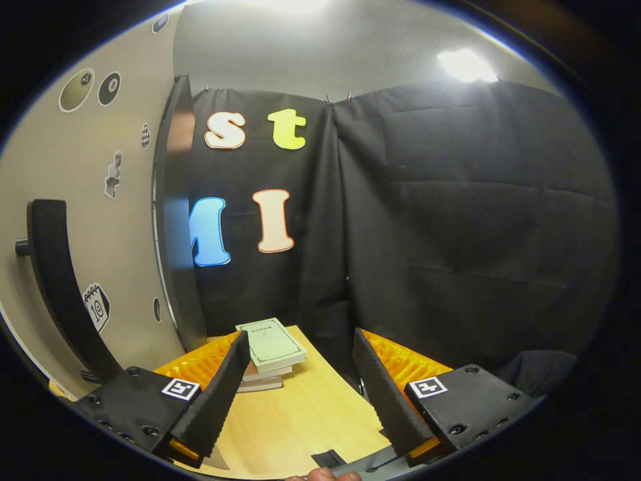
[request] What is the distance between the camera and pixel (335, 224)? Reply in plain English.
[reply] Its depth is about 992 mm.
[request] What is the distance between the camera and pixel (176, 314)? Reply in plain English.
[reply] Its depth is about 320 mm.
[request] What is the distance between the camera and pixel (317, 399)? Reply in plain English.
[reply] Its depth is about 441 mm.
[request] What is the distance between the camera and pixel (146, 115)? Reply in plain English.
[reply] Its depth is about 193 mm.
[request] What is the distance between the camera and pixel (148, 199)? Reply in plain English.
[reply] Its depth is about 263 mm.
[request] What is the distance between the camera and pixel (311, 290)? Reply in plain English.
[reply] Its depth is about 1004 mm.
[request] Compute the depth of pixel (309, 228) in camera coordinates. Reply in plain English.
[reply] Maybe 997 mm.
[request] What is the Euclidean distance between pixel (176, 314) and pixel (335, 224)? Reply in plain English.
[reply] Best guess: 794 mm.
